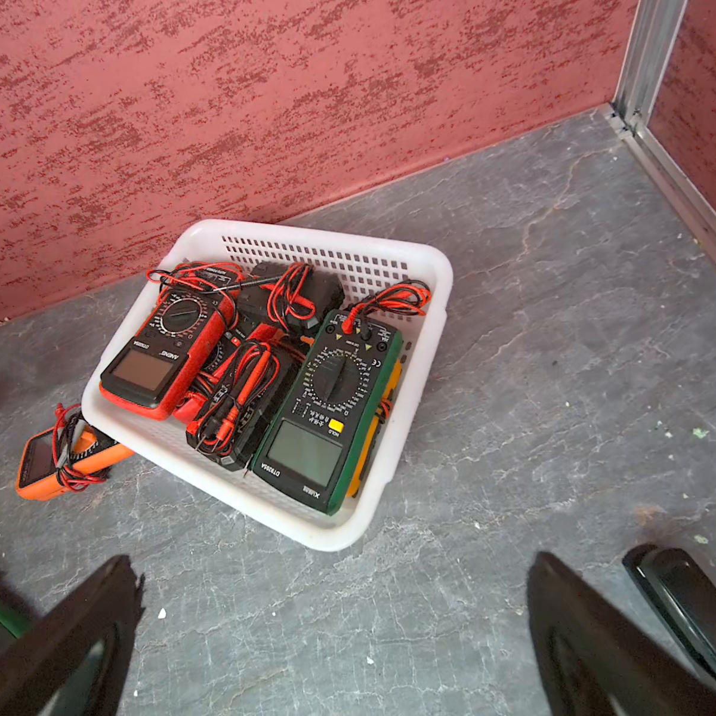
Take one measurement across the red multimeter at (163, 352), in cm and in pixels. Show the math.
True span ≈ 18.1 cm
Opposite edges: (135, 412), (207, 263)
Apparent span = sqrt((207 - 135)^2 + (412 - 263)^2) = 165 px
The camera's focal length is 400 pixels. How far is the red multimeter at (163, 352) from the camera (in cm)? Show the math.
Depth = focal length * true span / apparent span = 400 * 18.1 / 165 = 43.9 cm
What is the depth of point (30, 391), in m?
0.645
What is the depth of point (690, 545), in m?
0.303
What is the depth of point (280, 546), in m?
0.406
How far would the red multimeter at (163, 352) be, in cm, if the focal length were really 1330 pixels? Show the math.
Depth = focal length * true span / apparent span = 1330 * 18.1 / 165 = 145.9 cm
